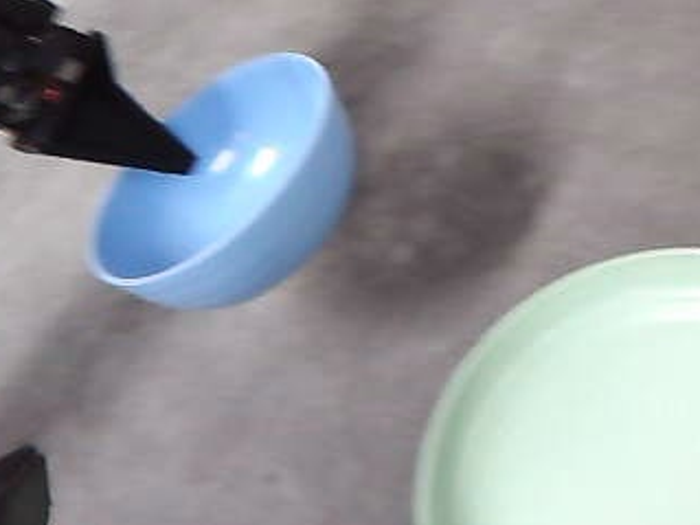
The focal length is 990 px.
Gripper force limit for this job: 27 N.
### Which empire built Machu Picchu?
The Inca Empire built Machu Picchu.

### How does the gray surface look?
Mottled, with dark shadows

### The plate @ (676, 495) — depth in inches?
15.3 in

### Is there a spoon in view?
No, there is no spoon in view.

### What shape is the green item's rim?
Rounded and curved

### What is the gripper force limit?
The gripper force limit is 27 N.

